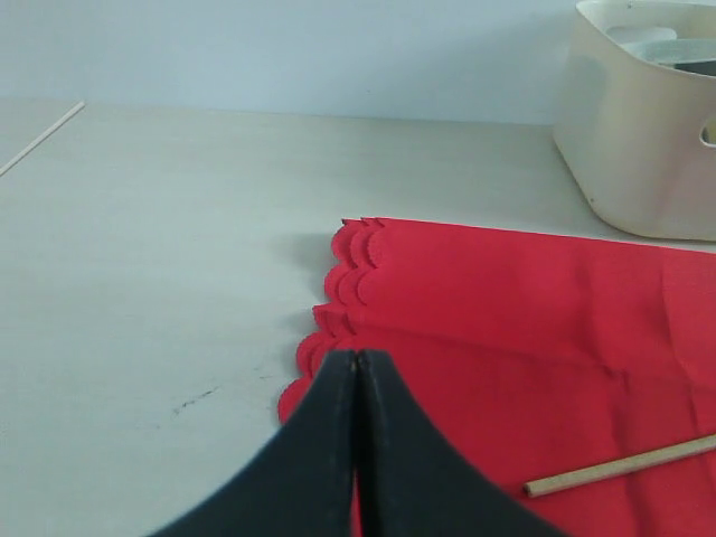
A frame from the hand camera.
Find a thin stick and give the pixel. (44,137)
